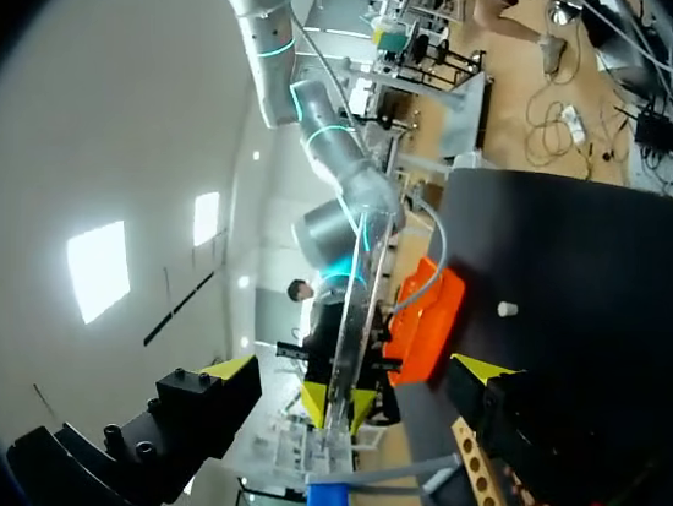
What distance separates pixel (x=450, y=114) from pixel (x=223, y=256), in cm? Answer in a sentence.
The distance of pixel (x=450, y=114) from pixel (x=223, y=256) is about 363.8 centimeters.
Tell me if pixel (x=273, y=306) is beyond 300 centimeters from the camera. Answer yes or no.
yes
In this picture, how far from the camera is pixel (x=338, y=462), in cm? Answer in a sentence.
The camera is separated from pixel (x=338, y=462) by 341.3 centimeters.
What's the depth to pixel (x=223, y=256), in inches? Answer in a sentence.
Seen from the camera, pixel (x=223, y=256) lies at a depth of 150.3 inches.
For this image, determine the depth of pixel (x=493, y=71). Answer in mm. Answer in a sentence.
In camera coordinates, pixel (x=493, y=71) has a depth of 1491 millimeters.
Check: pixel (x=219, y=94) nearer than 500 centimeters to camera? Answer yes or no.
yes
